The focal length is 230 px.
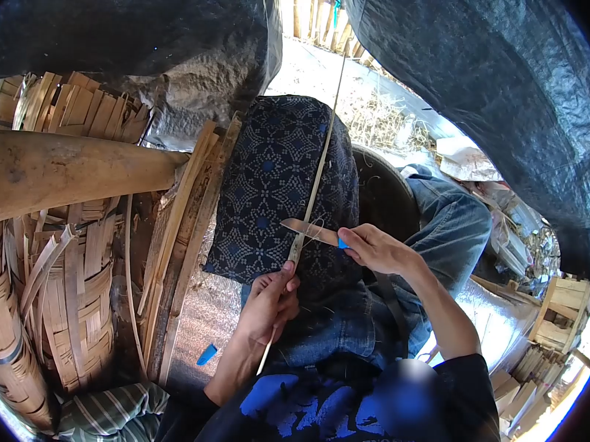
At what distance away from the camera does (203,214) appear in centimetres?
43.1

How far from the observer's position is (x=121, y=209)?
0.423 meters

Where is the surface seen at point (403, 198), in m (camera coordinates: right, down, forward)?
(0.333, -0.065, 0.636)

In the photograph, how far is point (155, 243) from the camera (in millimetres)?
461

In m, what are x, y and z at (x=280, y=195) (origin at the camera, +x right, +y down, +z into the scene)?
(-0.020, -0.036, 0.319)

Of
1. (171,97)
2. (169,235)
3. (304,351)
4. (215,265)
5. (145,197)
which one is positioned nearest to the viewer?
(304,351)

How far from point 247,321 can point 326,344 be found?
111 millimetres

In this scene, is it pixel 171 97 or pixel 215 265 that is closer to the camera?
pixel 215 265

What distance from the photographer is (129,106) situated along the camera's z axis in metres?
0.271

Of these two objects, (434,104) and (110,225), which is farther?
(434,104)

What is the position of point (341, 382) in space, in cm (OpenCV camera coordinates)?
(6.7, 22.2, 24.9)

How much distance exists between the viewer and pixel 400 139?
95.8 cm

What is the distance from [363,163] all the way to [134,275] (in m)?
0.722

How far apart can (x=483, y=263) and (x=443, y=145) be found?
84.4 cm

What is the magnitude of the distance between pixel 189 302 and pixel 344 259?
38.0cm

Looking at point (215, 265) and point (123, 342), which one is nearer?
point (215, 265)

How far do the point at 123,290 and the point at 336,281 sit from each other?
586mm

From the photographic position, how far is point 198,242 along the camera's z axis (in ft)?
1.460

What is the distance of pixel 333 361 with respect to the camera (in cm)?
29.6

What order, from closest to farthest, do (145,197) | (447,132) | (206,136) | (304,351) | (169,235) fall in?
1. (304,351)
2. (206,136)
3. (169,235)
4. (145,197)
5. (447,132)

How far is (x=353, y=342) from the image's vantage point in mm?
264

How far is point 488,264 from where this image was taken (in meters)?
1.083

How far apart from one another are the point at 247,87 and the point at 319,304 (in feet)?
1.612
